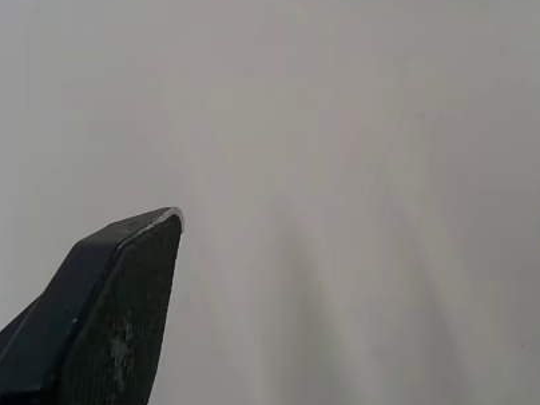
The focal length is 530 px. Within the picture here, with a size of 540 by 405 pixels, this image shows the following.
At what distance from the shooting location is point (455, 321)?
0.14m

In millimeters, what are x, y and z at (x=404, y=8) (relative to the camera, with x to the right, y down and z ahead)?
(44, -64, 168)

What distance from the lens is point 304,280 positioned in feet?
0.50

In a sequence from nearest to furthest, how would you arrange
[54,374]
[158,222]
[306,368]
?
[54,374] → [158,222] → [306,368]

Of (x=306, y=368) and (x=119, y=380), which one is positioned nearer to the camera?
(x=119, y=380)

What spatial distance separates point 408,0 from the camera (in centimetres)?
16.8

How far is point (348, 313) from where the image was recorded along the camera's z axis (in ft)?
0.48

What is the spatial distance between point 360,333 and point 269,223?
4.1 cm

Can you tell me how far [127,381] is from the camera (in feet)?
0.24

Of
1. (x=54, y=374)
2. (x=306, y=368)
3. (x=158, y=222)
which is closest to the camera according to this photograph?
(x=54, y=374)

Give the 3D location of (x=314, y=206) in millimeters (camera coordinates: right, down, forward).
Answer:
(13, 1, 156)

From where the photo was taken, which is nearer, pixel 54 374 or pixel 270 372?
pixel 54 374

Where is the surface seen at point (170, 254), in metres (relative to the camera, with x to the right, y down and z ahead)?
(-0.018, 0.009, 0.098)

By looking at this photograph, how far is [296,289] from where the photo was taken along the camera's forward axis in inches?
5.94

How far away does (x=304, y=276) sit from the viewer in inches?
5.96

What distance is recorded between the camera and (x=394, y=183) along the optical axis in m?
0.15

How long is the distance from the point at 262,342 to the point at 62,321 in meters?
0.09

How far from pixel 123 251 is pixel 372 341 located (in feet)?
0.29

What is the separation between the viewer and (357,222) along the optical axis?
5.97 inches

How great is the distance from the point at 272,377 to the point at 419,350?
40 mm

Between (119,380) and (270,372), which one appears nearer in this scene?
(119,380)
